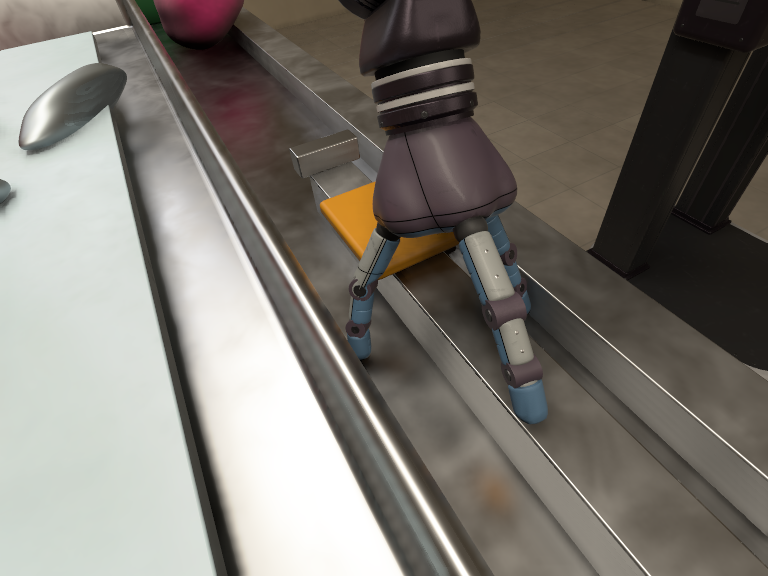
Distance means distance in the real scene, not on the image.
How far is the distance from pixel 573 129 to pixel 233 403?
2.41 m

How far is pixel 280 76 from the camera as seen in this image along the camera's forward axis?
2.477ft

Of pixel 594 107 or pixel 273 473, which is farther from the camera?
pixel 594 107

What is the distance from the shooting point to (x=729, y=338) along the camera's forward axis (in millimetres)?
1018

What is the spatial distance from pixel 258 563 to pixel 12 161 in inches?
22.35

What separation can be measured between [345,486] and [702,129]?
1.02 meters

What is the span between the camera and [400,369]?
0.34 metres

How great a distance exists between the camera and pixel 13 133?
0.58 m

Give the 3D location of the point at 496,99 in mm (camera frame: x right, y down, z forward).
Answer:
(672, -1126, 2563)

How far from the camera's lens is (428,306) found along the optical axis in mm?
318

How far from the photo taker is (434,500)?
151 millimetres

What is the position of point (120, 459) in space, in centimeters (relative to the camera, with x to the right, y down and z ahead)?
(-15.3, 10.0, 25.0)

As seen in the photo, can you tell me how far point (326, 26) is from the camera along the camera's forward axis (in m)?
3.85

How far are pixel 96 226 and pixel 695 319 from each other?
4.071 ft

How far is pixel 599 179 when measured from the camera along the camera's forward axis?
192.4 centimetres

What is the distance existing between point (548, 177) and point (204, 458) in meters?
1.99

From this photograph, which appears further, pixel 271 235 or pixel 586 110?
pixel 586 110

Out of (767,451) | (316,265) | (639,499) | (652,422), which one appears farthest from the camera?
(316,265)

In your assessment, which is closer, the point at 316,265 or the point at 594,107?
the point at 316,265

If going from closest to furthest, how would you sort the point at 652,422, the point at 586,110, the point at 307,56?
the point at 652,422, the point at 307,56, the point at 586,110

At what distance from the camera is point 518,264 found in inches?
13.99

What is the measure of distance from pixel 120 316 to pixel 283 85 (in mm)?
577

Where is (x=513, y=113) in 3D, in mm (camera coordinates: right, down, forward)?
(732, -986, 2423)
